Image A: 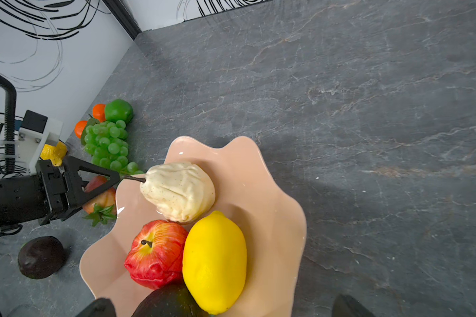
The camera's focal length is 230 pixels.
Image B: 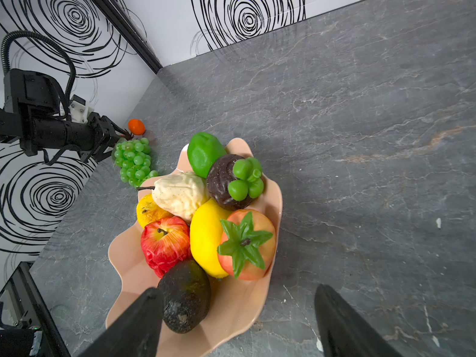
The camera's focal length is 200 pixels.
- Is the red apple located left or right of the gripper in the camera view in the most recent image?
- left
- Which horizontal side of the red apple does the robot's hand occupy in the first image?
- right
